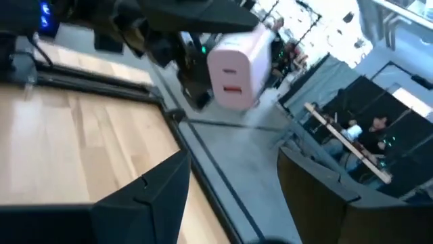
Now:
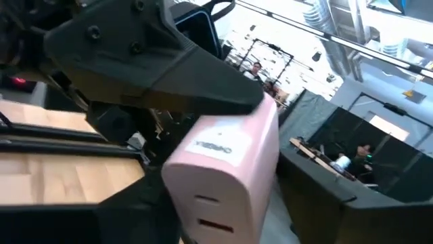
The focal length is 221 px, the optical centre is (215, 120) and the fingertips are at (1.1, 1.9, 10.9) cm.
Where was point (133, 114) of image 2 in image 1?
[173, 46]
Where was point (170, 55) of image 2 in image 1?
[204, 0]
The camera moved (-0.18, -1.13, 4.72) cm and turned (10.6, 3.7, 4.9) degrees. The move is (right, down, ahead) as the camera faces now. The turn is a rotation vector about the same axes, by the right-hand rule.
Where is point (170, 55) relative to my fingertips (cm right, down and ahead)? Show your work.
Same point in image 1: (204, 0)
Lens distortion: small
Without the rotation = (204, 0) rotated by (-10.6, -3.7, -4.9) degrees = (183, 50)
Shift in x = 183 - 170 = 13 px
Pixels from centre = 183 - 215 = -32 px
Depth = (focal length * move right - pixels from centre * move ahead) / shift = (221 * (-0.18) - (-32) * 4.72) / 13 = (-39.78 - (-151.04)) / 13 = 111.26 / 13 = 8.6 cm
Right of the camera = (x - centre x) * depth / focal length = (170 - 215) * 8.6 / 221 = -1.8 cm
Down from the camera = (y - centre y) * depth / focal length = (55 - 120) * 8.6 / 221 = -2.5 cm
Offset = (right, down, depth) - fingertips = (-1.8, -2.5, 8.6) - (1.1, 1.9, 10.9) = (-2.9, -4.4, -2.3) cm
Between the fingers? no
